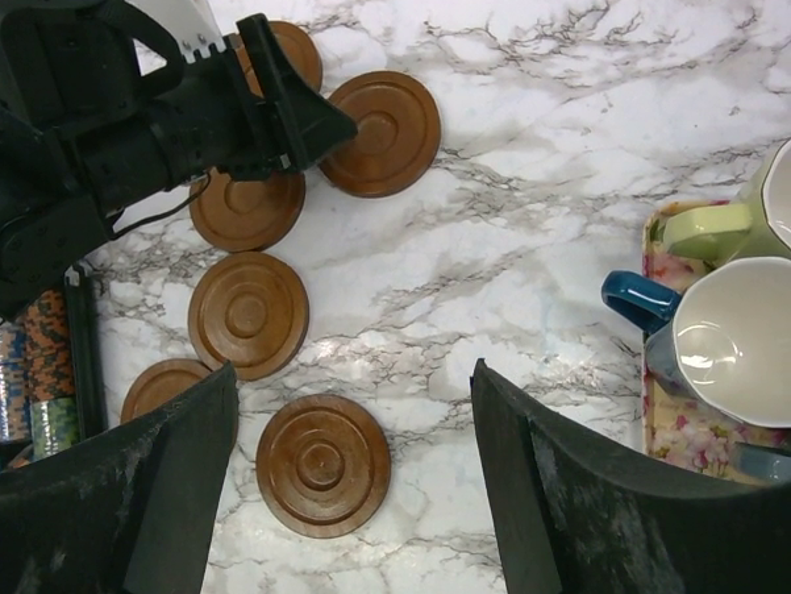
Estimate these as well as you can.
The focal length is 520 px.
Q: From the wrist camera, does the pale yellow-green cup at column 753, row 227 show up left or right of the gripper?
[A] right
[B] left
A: A
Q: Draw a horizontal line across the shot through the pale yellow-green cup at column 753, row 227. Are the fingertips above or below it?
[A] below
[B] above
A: A
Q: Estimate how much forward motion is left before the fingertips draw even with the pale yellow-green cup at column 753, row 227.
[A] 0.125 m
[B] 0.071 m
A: A
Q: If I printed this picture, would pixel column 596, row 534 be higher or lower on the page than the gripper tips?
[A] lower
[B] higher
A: A
